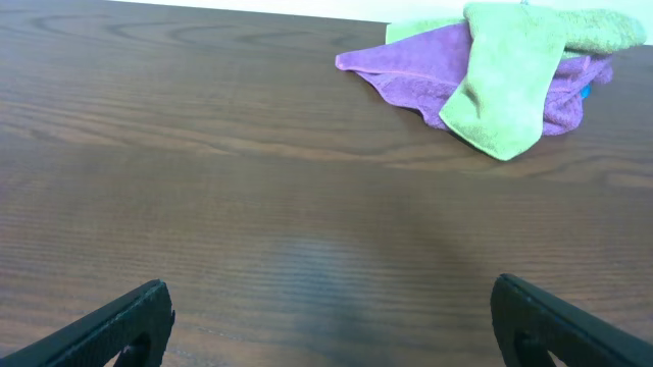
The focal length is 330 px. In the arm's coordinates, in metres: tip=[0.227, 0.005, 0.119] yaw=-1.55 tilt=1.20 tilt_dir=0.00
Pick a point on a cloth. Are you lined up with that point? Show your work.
Cloth: pixel (413, 67)
Where the gripper would land if it went straight down: below the image
Error right in the image ≈ 0.109 m
Error up in the image ≈ 0.326 m
Image right, in the arm's axes = (cos(yaw), sin(yaw)) = (cos(-1.55), sin(-1.55)) = (0.021, -1.000)
Image up, in the arm's axes = (-sin(yaw), cos(yaw)) = (1.000, 0.021)
Move = error right × image right + error up × image up = 0.109 × (0.021, -1.000) + 0.326 × (1.000, 0.021) = (0.328, -0.102) m
Target = tip + move = (0.227, 0.005) + (0.328, -0.102) = (0.555, -0.097) m
Distance to move = √(0.328² + (-0.102)²) = 0.343 m
Lined up (within 0.02 m)? 0.343 ≥ 0.02, so no
